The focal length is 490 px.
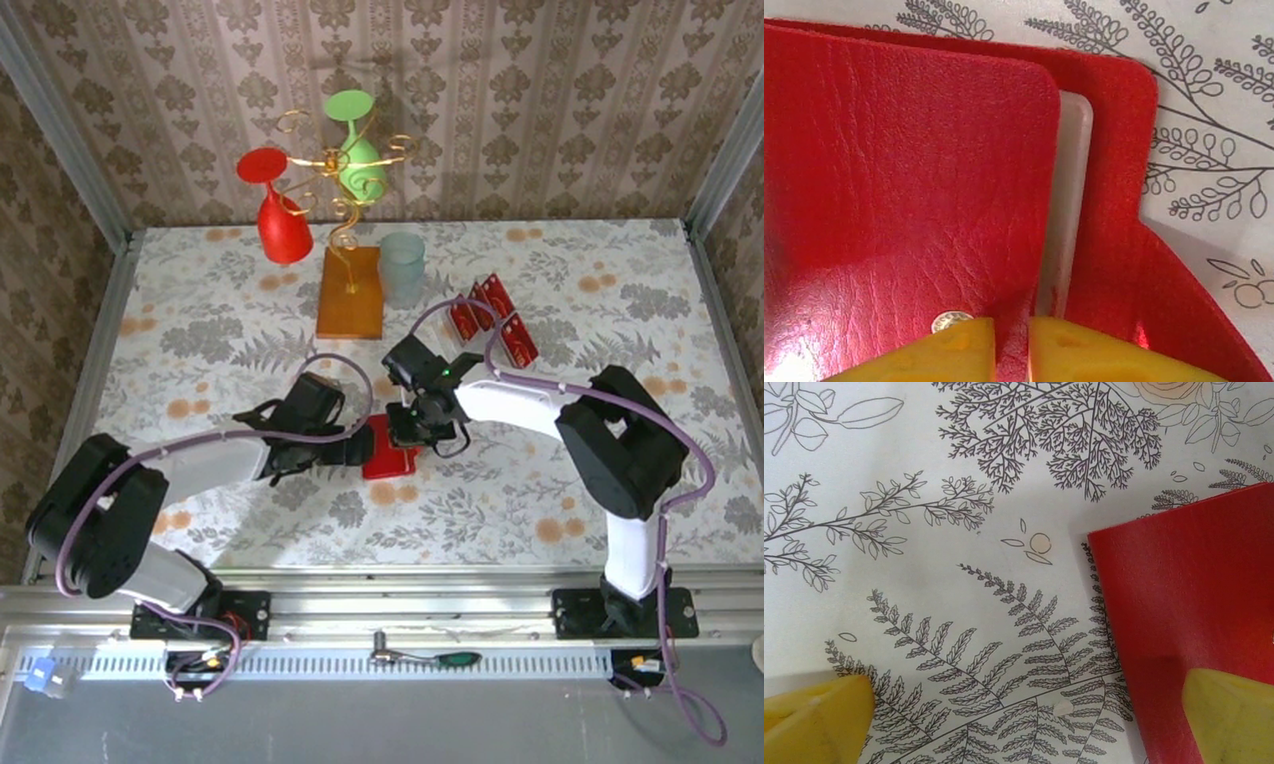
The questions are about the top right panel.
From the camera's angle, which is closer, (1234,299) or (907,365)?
(907,365)

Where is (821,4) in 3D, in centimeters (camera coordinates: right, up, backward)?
(-4.2, 4.0, -9.9)

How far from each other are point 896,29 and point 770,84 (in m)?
0.027

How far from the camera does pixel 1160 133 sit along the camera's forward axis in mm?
87

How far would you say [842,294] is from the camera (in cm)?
10.4

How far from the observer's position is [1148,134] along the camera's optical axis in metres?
0.086

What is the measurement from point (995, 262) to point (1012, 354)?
2.0cm

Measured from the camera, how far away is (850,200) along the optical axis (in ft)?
0.311

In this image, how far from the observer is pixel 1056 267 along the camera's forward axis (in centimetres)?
9.3

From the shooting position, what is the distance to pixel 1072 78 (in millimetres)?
86

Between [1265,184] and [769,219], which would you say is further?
[769,219]

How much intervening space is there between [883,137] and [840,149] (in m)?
0.010

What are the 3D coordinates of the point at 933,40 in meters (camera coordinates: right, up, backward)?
(-0.017, 0.030, -0.094)

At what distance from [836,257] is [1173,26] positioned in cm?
7.9

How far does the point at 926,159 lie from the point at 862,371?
3.6 cm

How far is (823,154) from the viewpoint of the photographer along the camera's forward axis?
93 millimetres

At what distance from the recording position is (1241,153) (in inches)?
3.32

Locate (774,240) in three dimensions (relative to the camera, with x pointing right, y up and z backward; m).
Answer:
(-0.054, -0.011, -0.106)

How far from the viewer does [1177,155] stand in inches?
3.46

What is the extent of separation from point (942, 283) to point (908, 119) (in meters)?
0.032
